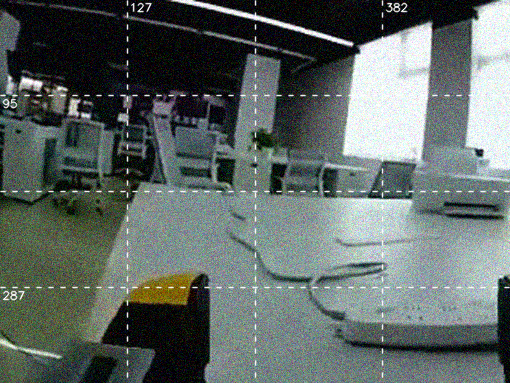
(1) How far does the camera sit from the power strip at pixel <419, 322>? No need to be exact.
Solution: About 0.28 meters.
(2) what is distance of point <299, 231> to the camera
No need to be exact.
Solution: 0.78 meters or so.
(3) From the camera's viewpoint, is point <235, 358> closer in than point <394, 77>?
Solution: Yes.
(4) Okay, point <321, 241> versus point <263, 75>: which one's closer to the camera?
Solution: Point <321, 241> is the nearer one.
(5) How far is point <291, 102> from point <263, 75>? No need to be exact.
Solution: Just about 1.01 meters.
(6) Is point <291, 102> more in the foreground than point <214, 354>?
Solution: No.
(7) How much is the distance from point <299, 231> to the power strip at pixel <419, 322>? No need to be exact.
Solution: roughly 0.50 meters
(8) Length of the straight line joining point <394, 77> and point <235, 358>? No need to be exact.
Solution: About 4.41 meters, straight-line.
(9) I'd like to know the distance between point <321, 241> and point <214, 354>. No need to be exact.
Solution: The distance is about 0.45 meters.
